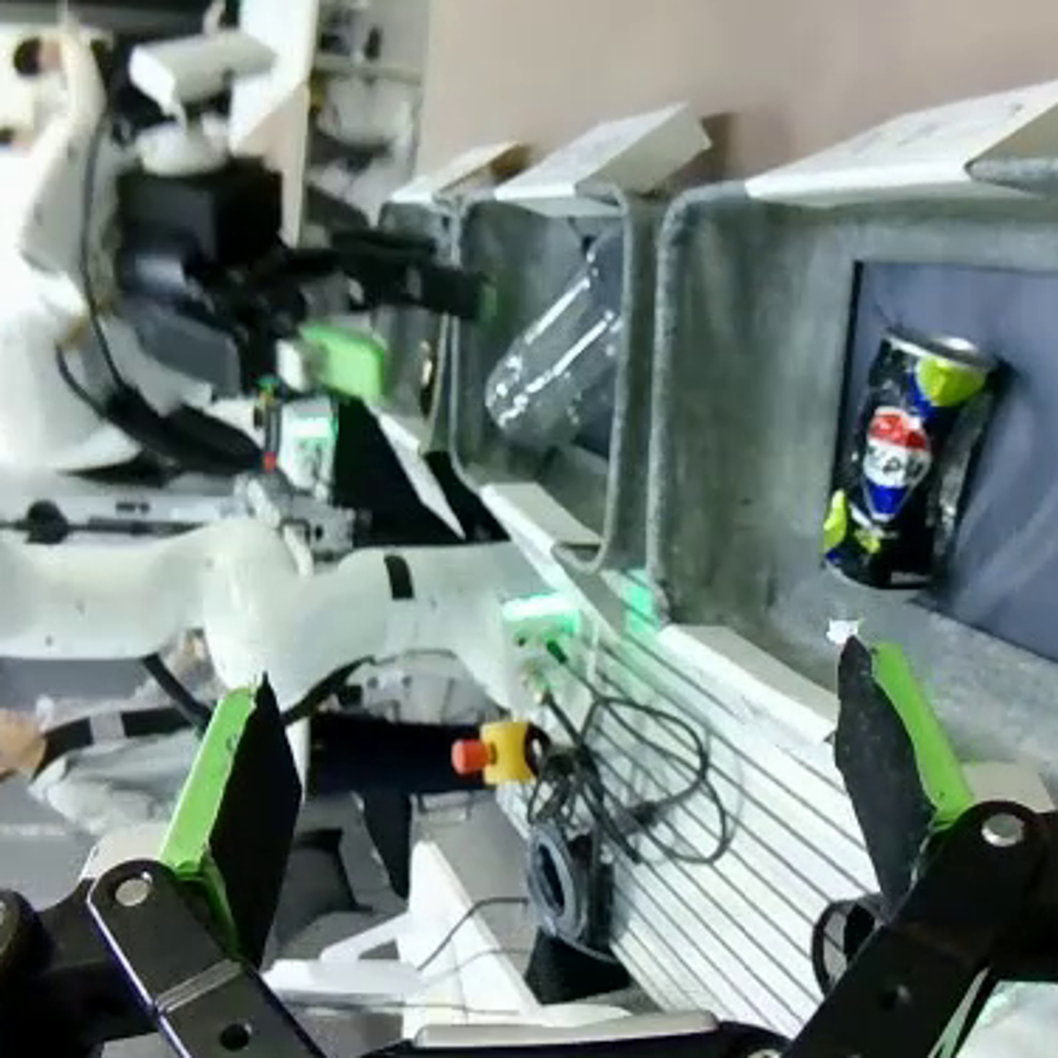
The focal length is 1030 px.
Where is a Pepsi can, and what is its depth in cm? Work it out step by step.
Location: (892, 512)
Edge pixels: (869, 586), (945, 337)
Span in the image = √((945 − 869)² + (586 − 337)²) = 260 px
Actual span ≈ 11.1 cm
Distance from the camera = focal length × actual span ÷ span in the image = 1030 × 11.1 ÷ 260 = 44.0 cm
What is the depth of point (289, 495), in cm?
234.1
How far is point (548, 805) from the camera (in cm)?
108.8
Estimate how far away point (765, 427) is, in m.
0.520
